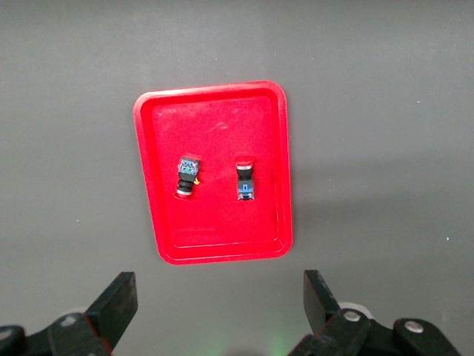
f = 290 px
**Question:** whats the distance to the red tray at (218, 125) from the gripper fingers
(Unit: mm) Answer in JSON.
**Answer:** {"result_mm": 402}

